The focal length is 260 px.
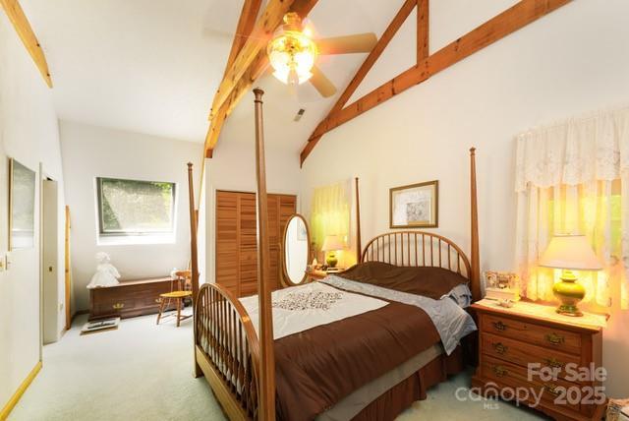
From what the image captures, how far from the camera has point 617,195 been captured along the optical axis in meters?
1.81

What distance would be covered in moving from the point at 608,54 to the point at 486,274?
184cm

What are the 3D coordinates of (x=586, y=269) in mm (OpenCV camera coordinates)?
(1705, 367, 1652)

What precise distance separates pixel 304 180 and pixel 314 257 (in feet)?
5.16

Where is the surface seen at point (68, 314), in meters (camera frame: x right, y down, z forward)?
(-3.46, 1.46, 3.70)

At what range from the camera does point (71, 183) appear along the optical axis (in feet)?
12.8

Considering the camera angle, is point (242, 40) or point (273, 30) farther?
point (242, 40)

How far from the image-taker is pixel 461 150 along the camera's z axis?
2.76m

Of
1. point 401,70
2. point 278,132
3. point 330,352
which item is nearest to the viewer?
point 330,352

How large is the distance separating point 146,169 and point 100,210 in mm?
942

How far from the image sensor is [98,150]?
13.3ft

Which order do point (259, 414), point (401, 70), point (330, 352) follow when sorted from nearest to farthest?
point (259, 414), point (330, 352), point (401, 70)

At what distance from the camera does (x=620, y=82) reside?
1.84 m

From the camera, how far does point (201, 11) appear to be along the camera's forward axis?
105 inches

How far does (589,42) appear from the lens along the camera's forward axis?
6.47 ft

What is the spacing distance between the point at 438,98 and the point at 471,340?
2527mm

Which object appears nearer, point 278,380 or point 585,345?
point 278,380

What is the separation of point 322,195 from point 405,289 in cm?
242

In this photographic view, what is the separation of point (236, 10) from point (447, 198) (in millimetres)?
2984

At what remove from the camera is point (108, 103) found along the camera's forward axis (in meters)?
3.59

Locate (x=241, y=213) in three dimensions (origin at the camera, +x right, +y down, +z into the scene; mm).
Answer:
(-1317, 62, 4738)

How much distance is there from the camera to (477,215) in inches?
99.6

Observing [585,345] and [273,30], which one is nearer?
[585,345]
